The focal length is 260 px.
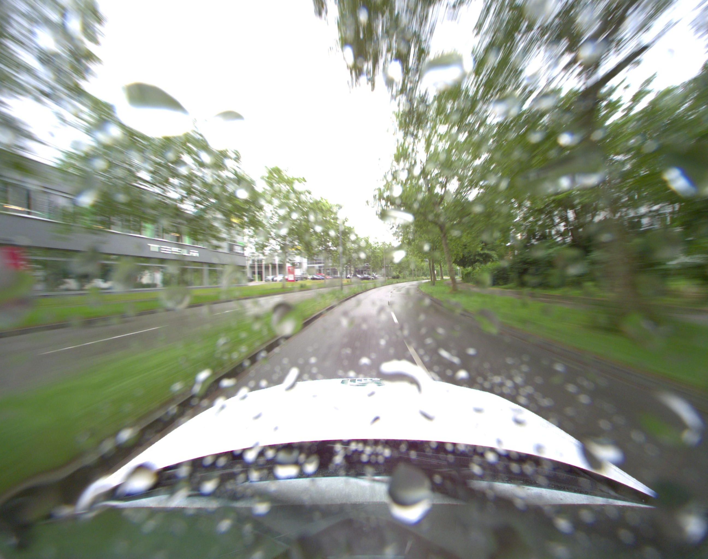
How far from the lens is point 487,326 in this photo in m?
8.53

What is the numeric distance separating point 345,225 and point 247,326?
1578 inches

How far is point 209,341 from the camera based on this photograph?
4.97 meters

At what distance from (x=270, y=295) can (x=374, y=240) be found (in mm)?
55707

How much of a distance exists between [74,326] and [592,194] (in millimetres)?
15922

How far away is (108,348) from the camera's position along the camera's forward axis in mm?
6180

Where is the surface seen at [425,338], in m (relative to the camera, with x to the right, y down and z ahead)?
(1.70, 1.53, 6.79)

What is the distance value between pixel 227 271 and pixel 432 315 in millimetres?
33651

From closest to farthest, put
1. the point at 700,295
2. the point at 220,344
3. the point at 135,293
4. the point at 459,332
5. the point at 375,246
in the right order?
1. the point at 220,344
2. the point at 459,332
3. the point at 700,295
4. the point at 135,293
5. the point at 375,246

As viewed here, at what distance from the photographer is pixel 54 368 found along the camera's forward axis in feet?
15.8

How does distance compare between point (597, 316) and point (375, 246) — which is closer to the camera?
point (597, 316)

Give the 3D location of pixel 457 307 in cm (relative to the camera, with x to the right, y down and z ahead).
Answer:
(472, 140, 1275)

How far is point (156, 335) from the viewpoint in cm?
757

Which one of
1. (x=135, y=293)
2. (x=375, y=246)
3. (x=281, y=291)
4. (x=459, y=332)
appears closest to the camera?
(x=459, y=332)

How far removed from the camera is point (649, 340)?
17.0 feet

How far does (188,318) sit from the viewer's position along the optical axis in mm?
10560

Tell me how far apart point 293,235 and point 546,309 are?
29.4m

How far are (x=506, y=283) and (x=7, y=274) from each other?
127ft

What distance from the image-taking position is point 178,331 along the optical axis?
8.18m

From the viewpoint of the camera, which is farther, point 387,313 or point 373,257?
point 373,257

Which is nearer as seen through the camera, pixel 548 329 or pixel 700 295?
pixel 548 329

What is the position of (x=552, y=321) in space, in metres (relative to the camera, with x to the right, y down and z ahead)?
(5.32, 1.20, 7.27)

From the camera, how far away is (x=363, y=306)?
15.2 m
